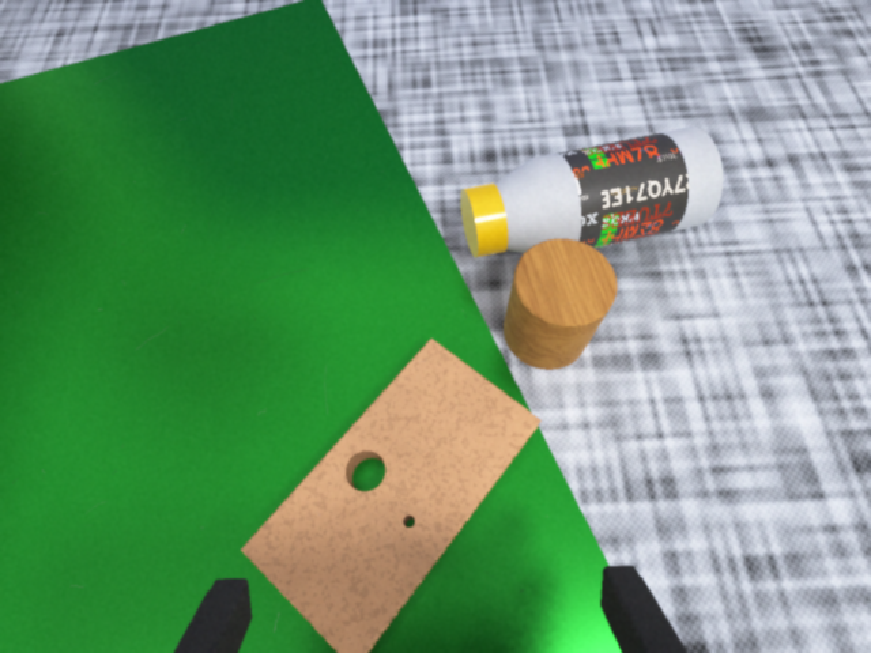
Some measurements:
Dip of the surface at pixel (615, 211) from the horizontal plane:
55°
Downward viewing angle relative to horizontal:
65°
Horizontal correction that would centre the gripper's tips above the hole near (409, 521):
2.2 cm
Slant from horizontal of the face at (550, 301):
0°
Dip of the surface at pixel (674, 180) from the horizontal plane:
35°
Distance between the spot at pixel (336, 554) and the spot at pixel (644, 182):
18.2 cm
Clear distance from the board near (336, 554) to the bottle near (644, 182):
4.2 cm
